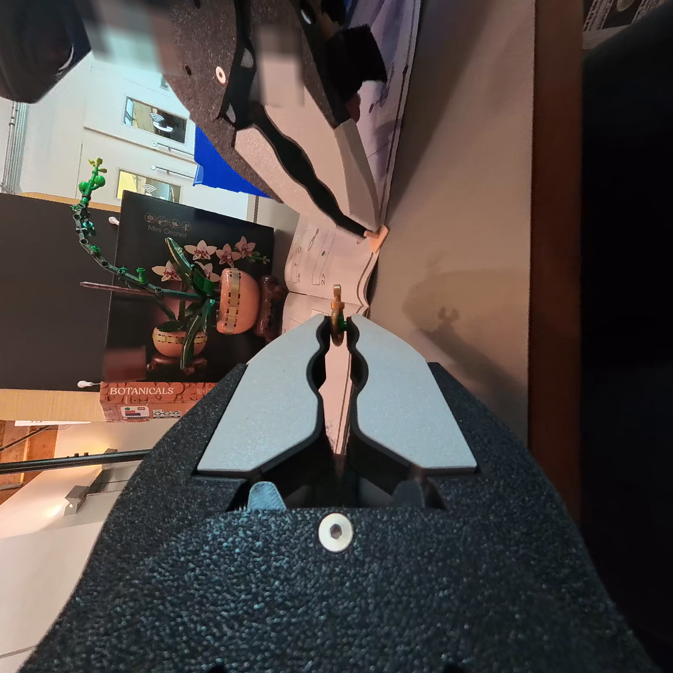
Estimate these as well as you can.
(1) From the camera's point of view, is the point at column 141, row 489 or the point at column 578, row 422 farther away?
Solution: The point at column 578, row 422
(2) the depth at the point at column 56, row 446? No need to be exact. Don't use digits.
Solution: One hundred ninety-three inches
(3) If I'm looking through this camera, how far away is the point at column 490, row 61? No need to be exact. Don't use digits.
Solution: Four inches
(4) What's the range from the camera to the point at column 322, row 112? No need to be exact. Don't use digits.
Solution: Five inches
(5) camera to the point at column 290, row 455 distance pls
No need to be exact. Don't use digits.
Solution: Three inches
